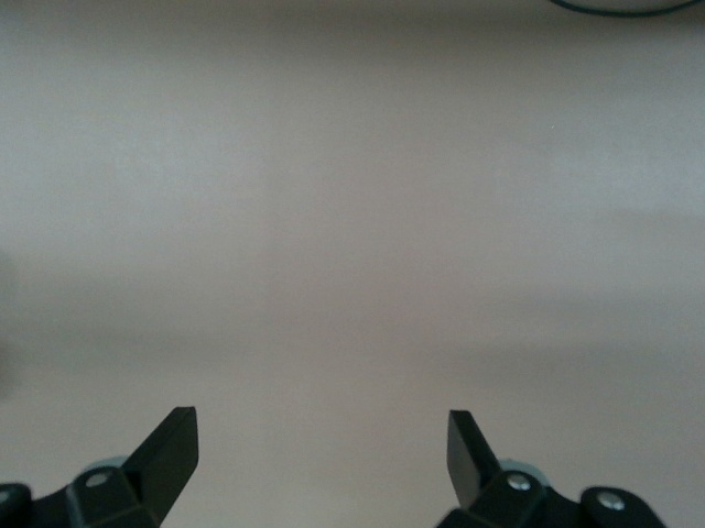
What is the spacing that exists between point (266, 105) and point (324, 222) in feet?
0.54

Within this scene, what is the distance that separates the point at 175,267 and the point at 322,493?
375 mm

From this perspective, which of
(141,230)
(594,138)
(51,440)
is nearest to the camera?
(594,138)

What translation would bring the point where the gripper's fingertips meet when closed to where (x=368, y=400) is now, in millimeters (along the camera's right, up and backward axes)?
(29, -125, -416)

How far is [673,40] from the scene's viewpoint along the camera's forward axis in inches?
19.92

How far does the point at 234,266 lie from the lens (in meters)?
0.56

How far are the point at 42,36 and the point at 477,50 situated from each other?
0.55 metres

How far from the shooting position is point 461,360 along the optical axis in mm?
567

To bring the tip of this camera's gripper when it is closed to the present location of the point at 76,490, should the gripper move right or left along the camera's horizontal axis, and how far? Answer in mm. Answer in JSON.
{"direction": "left", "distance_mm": 55}

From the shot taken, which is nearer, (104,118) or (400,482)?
(104,118)

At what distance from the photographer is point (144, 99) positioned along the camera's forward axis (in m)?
0.54

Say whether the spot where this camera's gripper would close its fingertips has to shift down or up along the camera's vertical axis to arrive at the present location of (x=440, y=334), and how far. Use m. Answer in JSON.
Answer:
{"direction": "down", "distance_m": 0.032}

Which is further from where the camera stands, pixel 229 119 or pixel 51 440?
pixel 51 440

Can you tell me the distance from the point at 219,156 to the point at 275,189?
0.08 metres

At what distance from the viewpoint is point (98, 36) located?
0.53 m

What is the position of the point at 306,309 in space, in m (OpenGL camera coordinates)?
(-0.064, -0.058, -0.567)

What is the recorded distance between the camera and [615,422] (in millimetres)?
569

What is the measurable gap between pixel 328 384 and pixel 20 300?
0.44 meters

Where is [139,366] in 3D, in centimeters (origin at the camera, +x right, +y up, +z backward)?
(-29.9, -14.0, -58.7)

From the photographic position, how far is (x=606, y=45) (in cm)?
50.9

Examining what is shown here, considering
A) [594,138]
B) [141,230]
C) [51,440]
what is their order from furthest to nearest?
[51,440], [141,230], [594,138]

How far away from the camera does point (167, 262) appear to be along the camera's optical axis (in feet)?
1.86

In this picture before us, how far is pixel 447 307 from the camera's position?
55.9 centimetres

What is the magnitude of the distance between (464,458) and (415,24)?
0.53 m

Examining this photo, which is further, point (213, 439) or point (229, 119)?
point (213, 439)

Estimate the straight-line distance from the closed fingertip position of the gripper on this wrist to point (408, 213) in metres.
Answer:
0.41

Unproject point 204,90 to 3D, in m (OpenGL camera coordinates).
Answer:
(-0.191, 0.222, -0.536)
